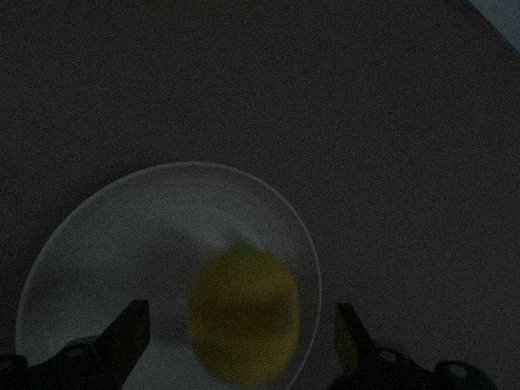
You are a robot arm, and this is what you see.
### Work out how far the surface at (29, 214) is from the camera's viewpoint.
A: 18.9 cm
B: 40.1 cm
A

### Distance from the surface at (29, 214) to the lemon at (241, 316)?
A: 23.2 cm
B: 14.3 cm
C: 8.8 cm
B

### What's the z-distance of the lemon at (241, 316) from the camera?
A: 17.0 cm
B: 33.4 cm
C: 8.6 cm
A

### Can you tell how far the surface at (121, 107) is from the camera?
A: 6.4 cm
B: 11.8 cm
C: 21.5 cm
C

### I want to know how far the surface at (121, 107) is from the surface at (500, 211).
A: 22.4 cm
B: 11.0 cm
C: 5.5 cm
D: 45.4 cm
D

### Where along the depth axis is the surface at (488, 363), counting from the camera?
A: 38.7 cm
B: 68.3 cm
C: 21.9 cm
A

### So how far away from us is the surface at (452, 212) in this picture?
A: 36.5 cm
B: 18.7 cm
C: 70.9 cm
A

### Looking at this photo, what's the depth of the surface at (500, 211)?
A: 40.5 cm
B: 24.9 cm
A

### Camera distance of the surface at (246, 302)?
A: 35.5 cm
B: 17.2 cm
B

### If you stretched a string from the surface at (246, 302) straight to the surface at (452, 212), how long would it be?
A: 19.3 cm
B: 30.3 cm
B

